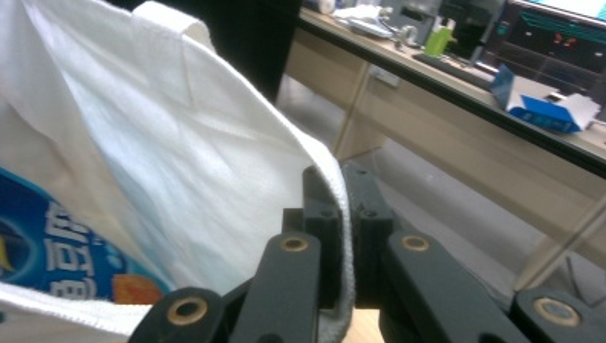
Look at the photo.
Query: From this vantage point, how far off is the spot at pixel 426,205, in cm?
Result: 213.8 cm
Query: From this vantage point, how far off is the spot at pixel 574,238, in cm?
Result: 144.6 cm
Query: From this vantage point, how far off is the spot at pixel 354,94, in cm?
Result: 197.7 cm
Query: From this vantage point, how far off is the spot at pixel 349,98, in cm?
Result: 202.9 cm
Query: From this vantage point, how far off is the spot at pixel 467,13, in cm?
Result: 204.2 cm
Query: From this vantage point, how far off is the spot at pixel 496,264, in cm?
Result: 184.8 cm
